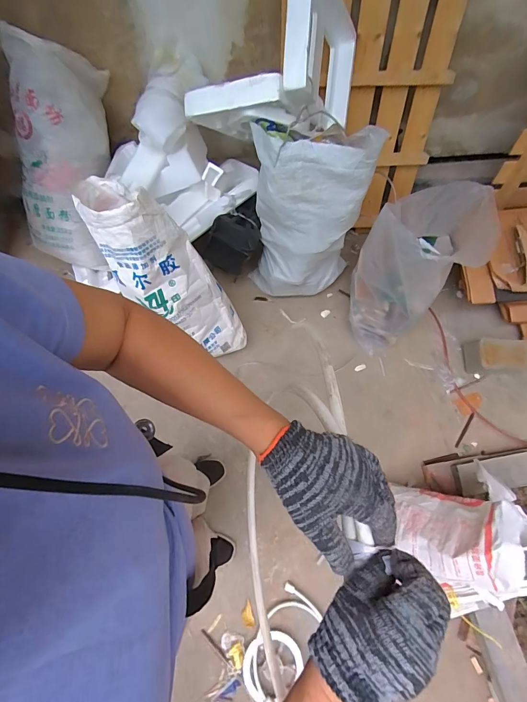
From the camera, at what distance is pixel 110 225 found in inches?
31.45

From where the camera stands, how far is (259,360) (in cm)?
137.0

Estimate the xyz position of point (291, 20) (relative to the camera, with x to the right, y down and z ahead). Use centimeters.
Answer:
(8.1, -97.6, 104.0)

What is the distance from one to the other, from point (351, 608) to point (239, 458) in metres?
0.946

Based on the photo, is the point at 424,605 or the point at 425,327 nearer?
the point at 424,605

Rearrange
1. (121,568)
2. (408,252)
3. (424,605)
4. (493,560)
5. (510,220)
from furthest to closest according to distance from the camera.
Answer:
(510,220) > (408,252) > (493,560) > (424,605) > (121,568)

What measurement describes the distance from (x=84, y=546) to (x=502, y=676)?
1.267 meters

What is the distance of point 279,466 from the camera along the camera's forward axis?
0.306 metres

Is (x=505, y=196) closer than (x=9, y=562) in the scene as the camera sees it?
No

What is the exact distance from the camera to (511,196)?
1.407 meters

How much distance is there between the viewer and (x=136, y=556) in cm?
21.4

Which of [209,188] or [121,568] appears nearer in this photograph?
[121,568]

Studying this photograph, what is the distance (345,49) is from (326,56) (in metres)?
0.072

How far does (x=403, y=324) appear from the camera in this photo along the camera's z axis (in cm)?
121.5

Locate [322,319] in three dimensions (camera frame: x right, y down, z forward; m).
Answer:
(0.236, -0.126, 1.417)

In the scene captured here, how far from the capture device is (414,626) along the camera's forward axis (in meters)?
0.249

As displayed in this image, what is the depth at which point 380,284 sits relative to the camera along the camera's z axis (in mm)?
1162

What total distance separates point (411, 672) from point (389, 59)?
1.482 meters

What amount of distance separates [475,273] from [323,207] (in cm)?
62.3

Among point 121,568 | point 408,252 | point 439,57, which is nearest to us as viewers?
point 121,568

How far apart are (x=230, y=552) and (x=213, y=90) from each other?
1.307m

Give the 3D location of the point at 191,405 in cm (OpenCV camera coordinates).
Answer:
(-6.8, 5.2, 33.2)

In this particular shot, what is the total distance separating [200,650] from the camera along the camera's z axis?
3.350ft
